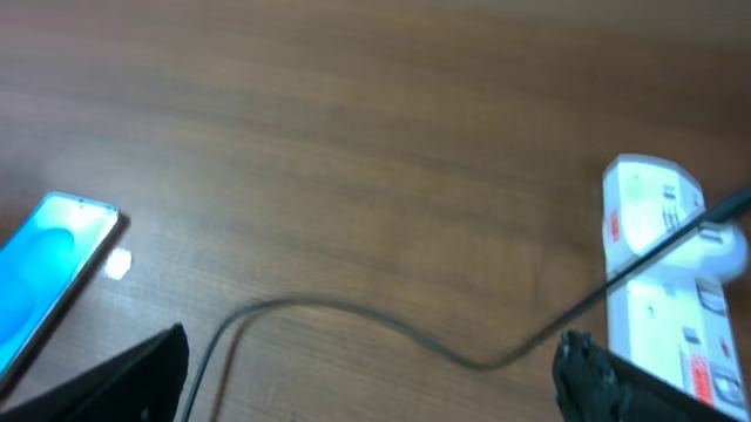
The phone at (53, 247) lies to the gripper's left.
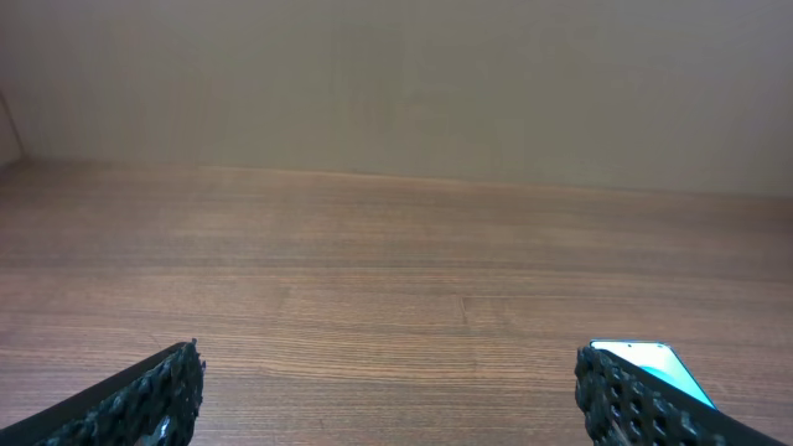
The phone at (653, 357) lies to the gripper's right.
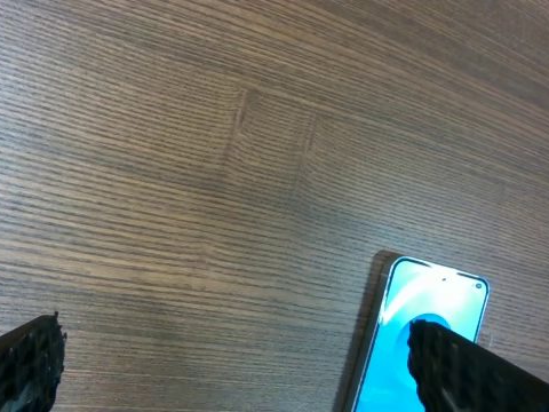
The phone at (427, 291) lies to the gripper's right.
